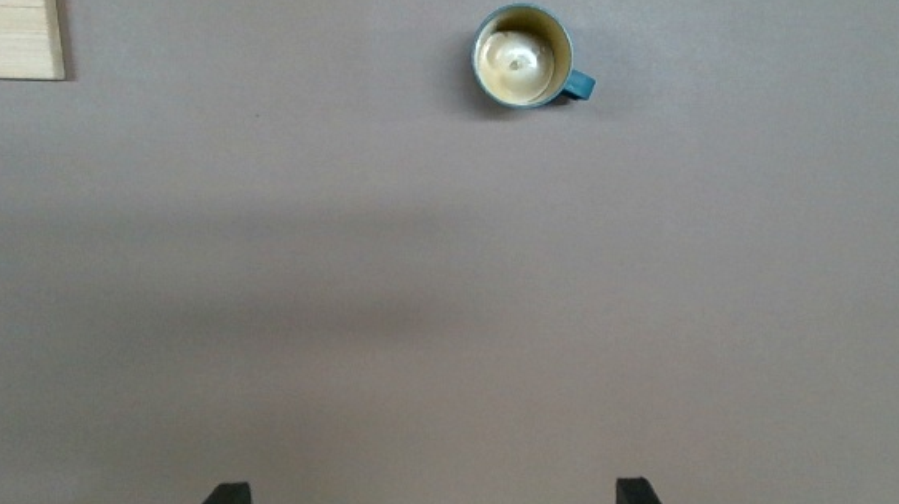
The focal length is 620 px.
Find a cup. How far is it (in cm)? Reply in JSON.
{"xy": [522, 55], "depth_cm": 57.8}
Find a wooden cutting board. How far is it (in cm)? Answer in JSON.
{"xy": [11, 23], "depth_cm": 57.1}
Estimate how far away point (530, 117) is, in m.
0.594
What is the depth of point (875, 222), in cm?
61.2
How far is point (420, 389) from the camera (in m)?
0.661
